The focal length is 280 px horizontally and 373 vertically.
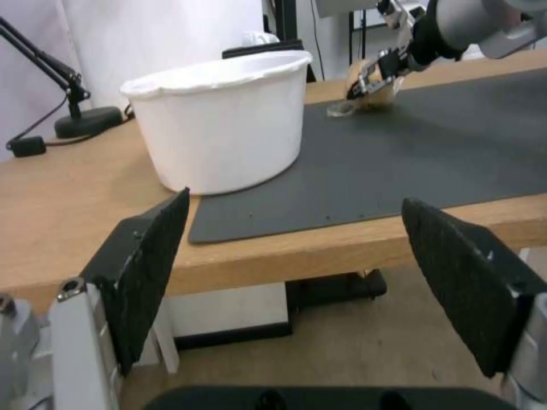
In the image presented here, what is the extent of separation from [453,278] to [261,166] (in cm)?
22.2

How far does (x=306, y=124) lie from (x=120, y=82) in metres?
0.645

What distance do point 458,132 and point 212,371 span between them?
1.039 meters

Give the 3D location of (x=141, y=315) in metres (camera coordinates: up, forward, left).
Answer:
(-0.026, 0.087, 0.042)

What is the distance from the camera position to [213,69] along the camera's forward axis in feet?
1.449

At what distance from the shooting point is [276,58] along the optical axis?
1.332ft

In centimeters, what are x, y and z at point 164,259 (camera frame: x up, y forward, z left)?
(-1.5, 10.3, 4.0)

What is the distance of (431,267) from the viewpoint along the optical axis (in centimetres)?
10.5

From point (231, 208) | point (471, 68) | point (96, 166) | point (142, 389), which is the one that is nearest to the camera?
point (231, 208)

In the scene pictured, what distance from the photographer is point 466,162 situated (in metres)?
0.292

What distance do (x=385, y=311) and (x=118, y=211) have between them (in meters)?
1.151

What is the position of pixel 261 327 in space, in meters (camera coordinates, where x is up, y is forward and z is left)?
(-0.387, 1.156, 0.049)

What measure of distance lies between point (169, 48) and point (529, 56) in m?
0.982

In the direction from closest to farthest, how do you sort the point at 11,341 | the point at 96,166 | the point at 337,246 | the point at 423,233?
the point at 11,341
the point at 423,233
the point at 337,246
the point at 96,166

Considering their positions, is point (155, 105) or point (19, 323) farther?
point (155, 105)

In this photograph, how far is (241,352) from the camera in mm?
1131

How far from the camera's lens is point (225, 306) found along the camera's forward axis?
3.719 ft

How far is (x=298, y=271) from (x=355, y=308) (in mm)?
1093

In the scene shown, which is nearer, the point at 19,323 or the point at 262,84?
the point at 19,323

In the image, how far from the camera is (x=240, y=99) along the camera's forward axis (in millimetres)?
254

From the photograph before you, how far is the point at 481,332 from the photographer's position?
82 mm

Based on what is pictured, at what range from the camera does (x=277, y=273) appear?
0.761 feet

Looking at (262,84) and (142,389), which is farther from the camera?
(142,389)
